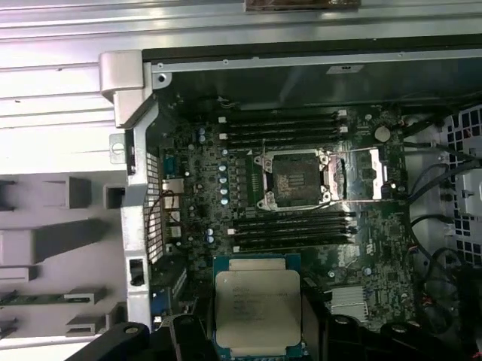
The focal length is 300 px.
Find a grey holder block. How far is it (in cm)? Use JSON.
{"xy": [71, 193], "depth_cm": 34.7}
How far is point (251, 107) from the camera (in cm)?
37.5
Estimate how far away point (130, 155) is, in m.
0.238
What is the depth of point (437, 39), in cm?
23.4
